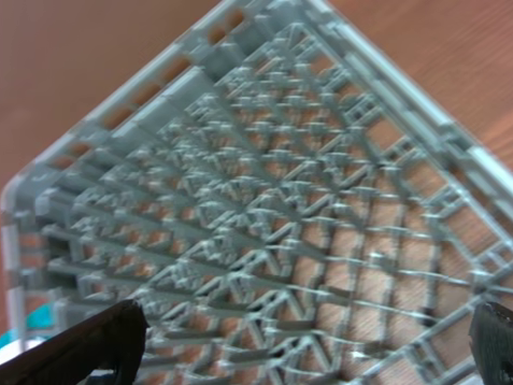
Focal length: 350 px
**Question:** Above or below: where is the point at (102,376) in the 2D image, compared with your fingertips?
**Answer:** In the 2D image, the point at (102,376) is below the fingertips.

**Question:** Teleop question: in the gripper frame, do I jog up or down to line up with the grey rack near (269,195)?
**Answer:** It's down in the gripper's frame.

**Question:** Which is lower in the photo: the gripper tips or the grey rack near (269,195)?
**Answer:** The gripper tips are lower in the photo.

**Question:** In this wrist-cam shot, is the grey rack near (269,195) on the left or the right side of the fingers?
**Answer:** My answer: left.

